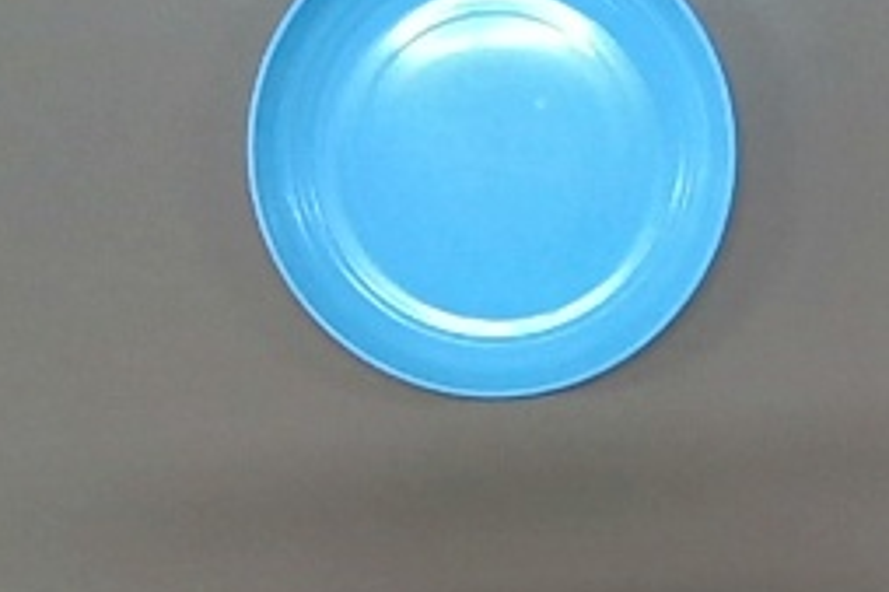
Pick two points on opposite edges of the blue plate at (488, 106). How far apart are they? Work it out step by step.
True size ≈ 19.6 cm
Edges: (250, 152), (733, 152)
Size in the image = 733 - 250 = 483 px
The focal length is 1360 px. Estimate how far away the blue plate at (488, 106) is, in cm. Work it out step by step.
Distance from the camera = focal length * true size / size in the image = 1360 * 19.6 / 483 = 55.2 cm
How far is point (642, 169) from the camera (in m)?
0.56
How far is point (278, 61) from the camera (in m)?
0.55
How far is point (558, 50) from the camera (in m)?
0.56
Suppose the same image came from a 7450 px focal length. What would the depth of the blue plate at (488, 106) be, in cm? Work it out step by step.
Distance from the camera = focal length * true size / size in the image = 7450 * 19.6 / 483 = 302.3 cm
